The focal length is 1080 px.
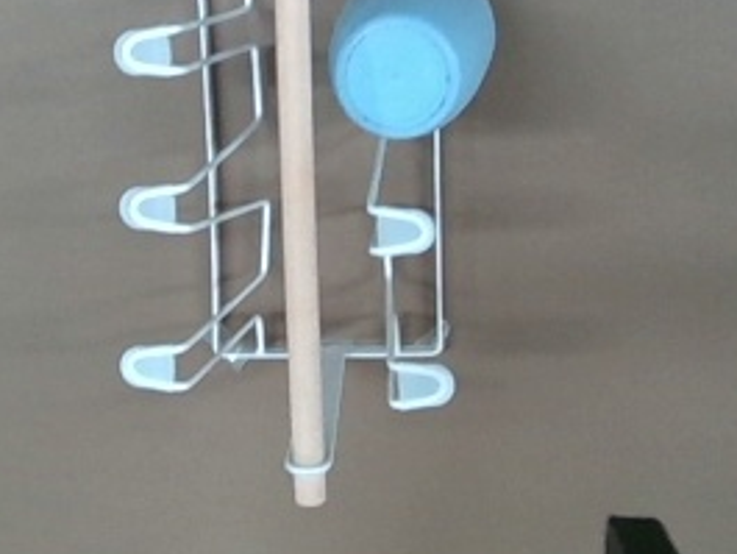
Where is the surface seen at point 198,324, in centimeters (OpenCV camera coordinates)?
(-10.0, 2.7, 64.2)

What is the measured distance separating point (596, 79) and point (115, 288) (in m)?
0.303

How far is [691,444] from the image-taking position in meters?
0.653

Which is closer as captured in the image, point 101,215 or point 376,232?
point 376,232

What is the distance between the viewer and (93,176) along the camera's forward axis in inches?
24.38

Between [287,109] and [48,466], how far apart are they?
0.343 meters

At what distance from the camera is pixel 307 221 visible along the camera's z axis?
443 millimetres

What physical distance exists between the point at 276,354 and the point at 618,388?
20.2 cm

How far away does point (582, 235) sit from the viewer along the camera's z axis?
62.0 cm

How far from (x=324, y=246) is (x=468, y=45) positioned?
198 millimetres

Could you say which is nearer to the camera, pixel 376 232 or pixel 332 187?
pixel 376 232

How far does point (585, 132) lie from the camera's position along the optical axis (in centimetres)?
60.4

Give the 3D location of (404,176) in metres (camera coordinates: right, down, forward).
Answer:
(0.020, -0.058, 0.612)

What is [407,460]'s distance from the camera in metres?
0.661

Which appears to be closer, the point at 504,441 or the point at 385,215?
the point at 385,215

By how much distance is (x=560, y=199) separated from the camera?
615 mm

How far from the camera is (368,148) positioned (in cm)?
60.8

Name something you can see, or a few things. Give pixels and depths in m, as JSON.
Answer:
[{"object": "holder", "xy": [154, 212], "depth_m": 0.466}, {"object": "cup", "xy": [412, 43], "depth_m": 0.433}, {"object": "rod", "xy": [293, 190], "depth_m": 0.437}]
